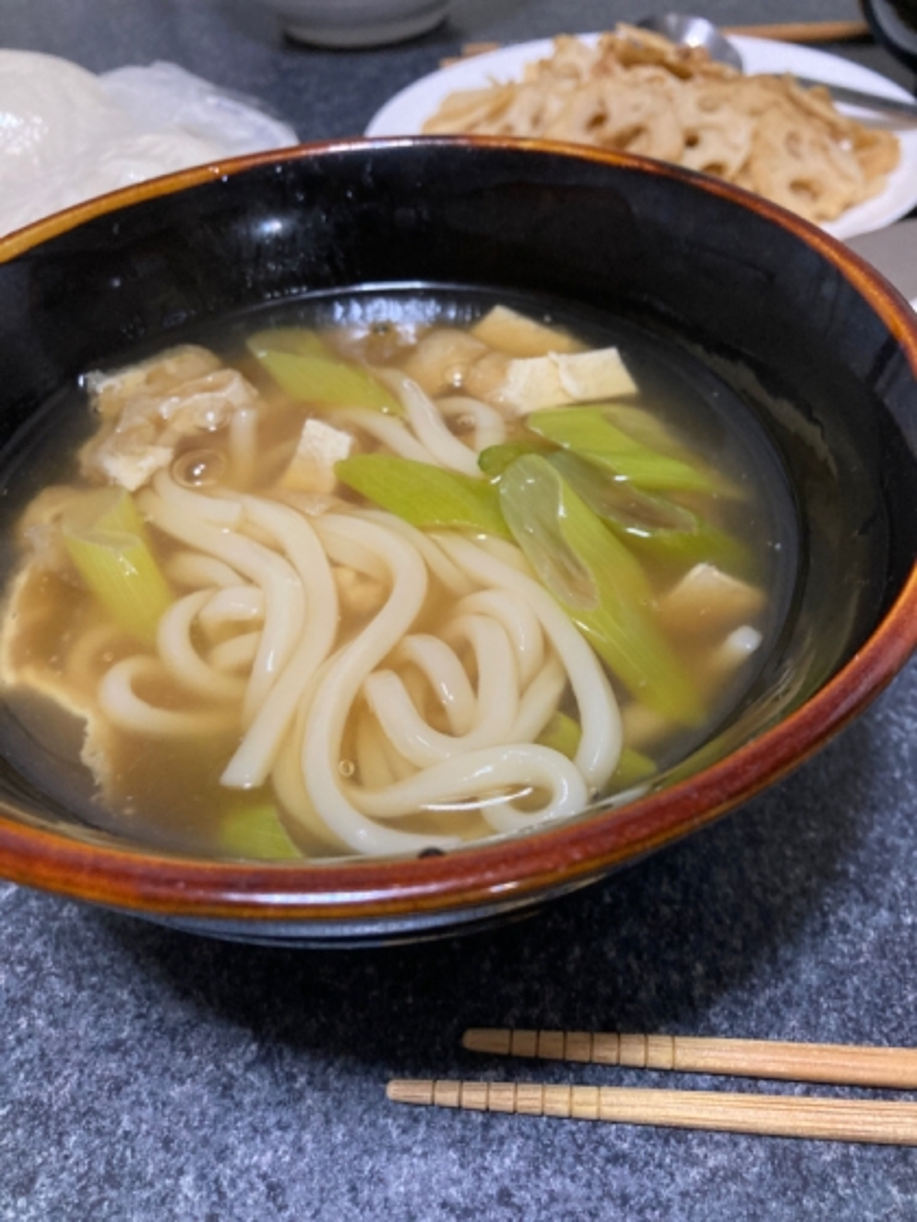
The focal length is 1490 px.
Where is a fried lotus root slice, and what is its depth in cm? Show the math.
Pixel: (804, 169)
Edge pixels: (756, 136), (859, 201)
Size in the image = sqrt((859 - 756)**2 + (201 - 136)**2) = 122 px
Real size ~ 4.3 cm
Distance = focal length * real size / size in the image = 1490 * 4.3 / 122 = 52.5 cm
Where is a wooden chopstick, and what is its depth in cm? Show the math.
Pixel: (804, 31)
Edge pixels: (723, 31), (870, 31)
Size in the image = 870 - 723 = 147 px
Real size ~ 6.6 cm
Distance = focal length * real size / size in the image = 1490 * 6.6 / 147 = 66.9 cm
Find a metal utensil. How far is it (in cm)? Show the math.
Pixel: (693, 36)
Edge pixels: (645, 18), (741, 57)
Size in the image = sqrt((741 - 645)**2 + (57 - 18)**2) = 104 px
Real size ~ 4.4 cm
Distance = focal length * real size / size in the image = 1490 * 4.4 / 104 = 63.0 cm
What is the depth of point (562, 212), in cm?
42.7
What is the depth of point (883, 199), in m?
0.517
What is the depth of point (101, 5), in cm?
76.9
